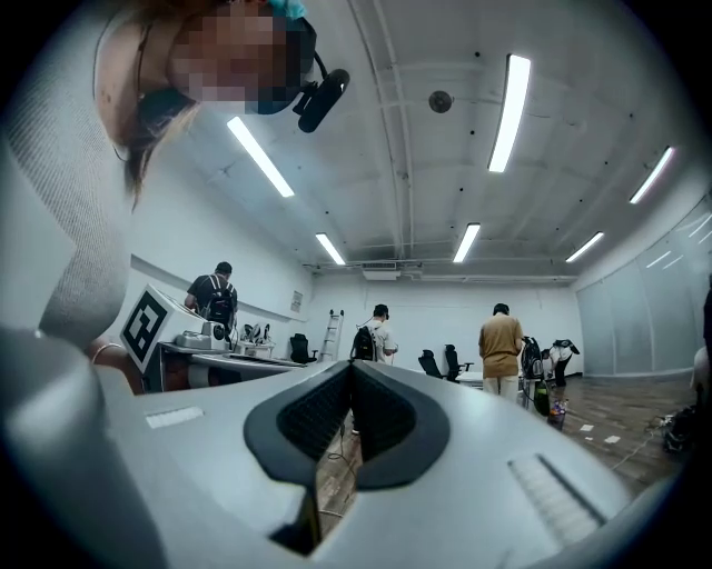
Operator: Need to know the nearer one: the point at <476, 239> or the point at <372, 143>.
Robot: the point at <372, 143>
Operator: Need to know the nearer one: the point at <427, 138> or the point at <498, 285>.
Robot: the point at <427, 138>
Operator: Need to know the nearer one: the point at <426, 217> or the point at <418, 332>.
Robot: the point at <426, 217>
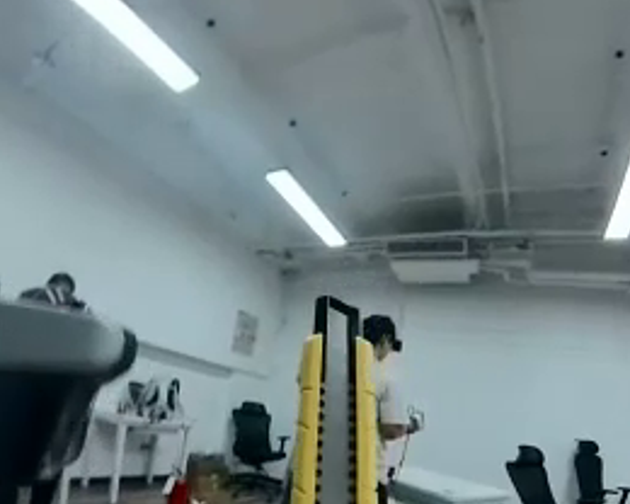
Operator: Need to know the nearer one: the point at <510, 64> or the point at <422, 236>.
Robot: the point at <510, 64>
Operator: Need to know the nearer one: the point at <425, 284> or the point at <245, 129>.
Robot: the point at <245, 129>
